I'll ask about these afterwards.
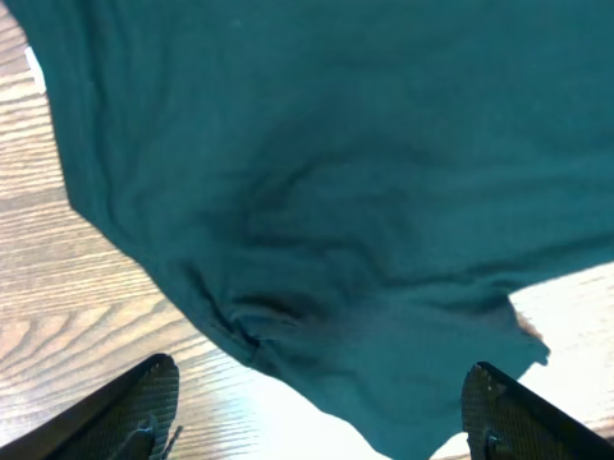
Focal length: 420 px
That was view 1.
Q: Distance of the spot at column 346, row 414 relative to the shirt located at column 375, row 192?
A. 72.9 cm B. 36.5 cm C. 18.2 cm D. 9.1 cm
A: C
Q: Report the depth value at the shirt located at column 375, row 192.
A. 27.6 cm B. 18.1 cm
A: A
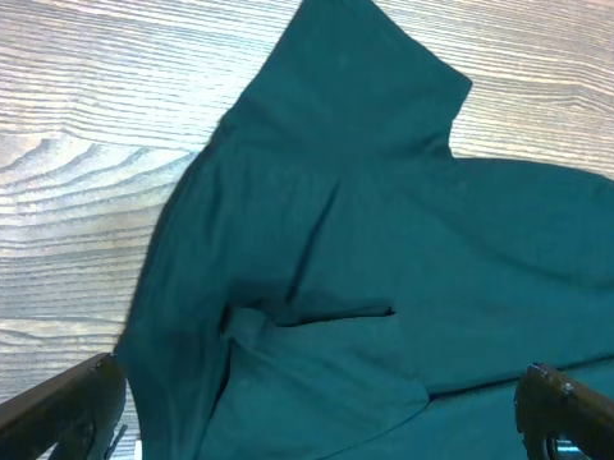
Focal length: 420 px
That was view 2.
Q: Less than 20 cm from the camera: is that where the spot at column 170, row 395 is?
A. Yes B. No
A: B
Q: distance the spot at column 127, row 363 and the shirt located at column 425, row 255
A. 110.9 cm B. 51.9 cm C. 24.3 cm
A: C
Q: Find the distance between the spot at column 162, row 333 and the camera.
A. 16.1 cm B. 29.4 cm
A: B
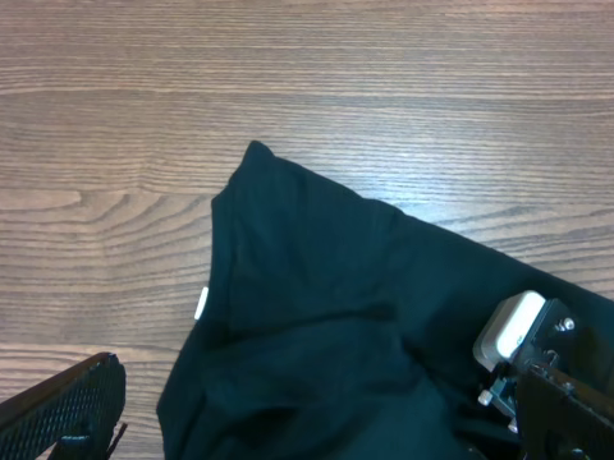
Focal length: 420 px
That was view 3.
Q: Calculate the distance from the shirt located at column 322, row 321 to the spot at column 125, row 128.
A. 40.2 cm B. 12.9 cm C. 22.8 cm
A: C
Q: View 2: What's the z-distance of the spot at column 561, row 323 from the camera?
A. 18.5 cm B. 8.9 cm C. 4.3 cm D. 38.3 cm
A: D
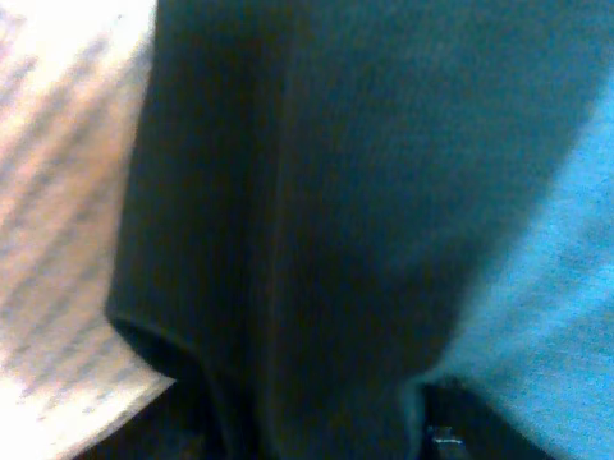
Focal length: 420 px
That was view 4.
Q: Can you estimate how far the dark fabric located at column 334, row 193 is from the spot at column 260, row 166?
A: 1.5 cm.
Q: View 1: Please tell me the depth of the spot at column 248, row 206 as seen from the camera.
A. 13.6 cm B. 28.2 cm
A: B
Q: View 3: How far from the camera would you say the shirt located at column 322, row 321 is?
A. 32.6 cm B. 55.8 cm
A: A
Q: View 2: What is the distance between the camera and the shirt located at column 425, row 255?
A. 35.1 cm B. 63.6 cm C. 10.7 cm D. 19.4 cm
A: A
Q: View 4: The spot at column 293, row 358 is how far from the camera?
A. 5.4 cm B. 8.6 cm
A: B
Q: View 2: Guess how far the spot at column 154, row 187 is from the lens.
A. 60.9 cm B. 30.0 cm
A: B
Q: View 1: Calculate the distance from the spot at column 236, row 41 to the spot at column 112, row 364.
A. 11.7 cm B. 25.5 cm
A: B
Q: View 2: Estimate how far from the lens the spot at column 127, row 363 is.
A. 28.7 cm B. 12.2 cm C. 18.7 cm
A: A
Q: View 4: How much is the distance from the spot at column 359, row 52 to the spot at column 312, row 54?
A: 0.8 cm.
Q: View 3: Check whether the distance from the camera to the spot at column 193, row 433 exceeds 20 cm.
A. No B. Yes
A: B
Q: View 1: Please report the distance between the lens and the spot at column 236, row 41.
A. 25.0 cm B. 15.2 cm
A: A
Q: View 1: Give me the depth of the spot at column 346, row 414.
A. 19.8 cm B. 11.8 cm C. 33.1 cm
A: C
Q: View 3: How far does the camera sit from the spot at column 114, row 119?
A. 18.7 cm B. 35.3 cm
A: B
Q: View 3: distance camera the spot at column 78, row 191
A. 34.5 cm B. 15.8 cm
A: A
